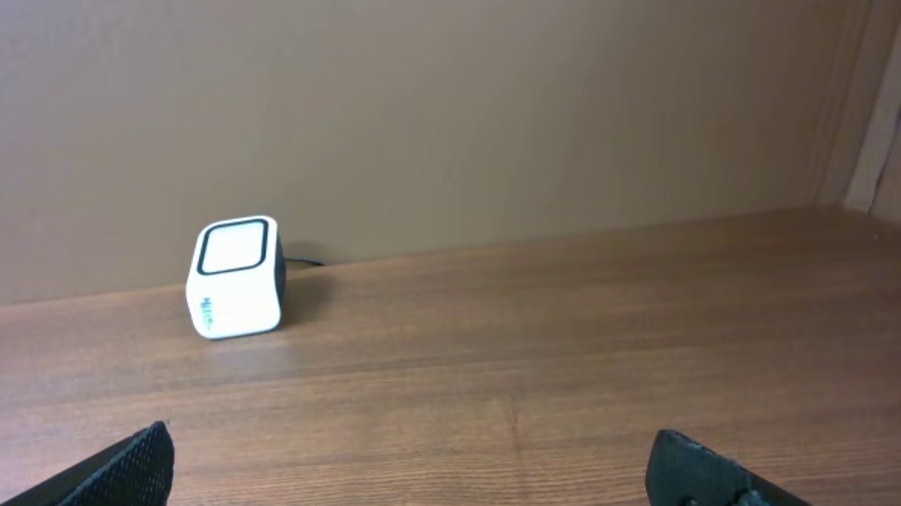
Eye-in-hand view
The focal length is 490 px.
From the hand's current position, the white barcode scanner is to the left.
The approach-axis offset between the TCP and the white barcode scanner is 0.371 m.
